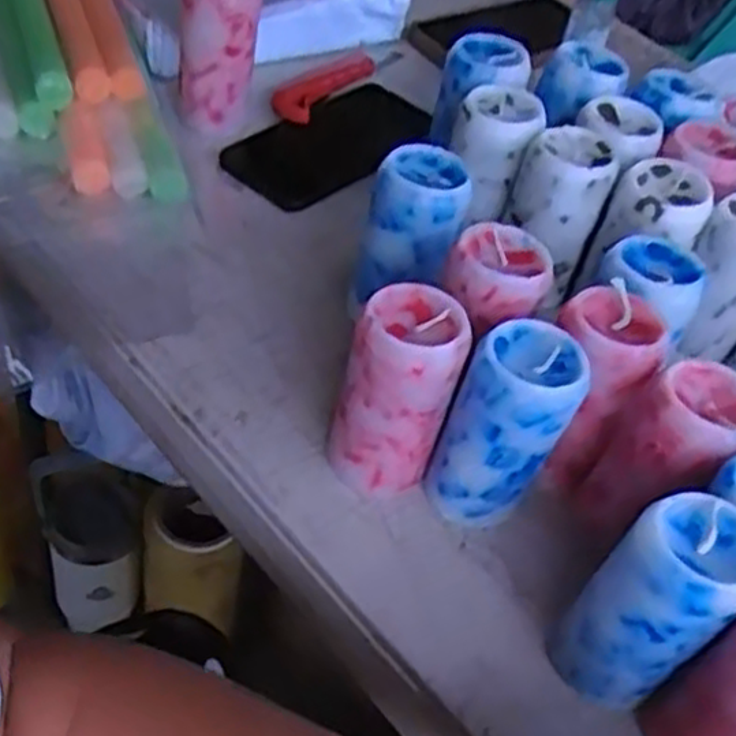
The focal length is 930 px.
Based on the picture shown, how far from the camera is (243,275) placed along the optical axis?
566mm

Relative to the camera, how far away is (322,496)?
18.04 inches

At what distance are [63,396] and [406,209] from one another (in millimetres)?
464

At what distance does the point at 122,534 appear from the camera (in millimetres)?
960

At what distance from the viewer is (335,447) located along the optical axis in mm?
465

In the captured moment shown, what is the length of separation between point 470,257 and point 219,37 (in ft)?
0.866

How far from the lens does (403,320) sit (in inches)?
17.01

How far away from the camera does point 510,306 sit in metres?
0.459

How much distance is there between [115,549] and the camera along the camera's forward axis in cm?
96.4

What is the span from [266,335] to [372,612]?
0.182 metres

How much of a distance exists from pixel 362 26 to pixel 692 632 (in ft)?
1.852

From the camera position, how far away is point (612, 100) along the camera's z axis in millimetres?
605

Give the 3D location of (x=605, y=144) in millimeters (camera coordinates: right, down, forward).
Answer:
(131, -123, 571)

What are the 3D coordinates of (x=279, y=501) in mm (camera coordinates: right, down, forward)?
(-44, 66, 449)

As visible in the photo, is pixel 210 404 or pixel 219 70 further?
pixel 219 70

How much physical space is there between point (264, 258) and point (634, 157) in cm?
21.9

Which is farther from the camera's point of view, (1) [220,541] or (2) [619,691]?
(1) [220,541]

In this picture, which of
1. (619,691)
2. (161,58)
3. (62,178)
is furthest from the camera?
(161,58)

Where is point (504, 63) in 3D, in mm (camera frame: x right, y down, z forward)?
(79, -181, 611)

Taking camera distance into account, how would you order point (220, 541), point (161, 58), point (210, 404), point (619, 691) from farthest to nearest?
1. point (220, 541)
2. point (161, 58)
3. point (210, 404)
4. point (619, 691)

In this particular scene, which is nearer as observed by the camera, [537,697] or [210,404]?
[537,697]

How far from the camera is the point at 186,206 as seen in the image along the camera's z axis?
59.2cm

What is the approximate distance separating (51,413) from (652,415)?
60.1cm
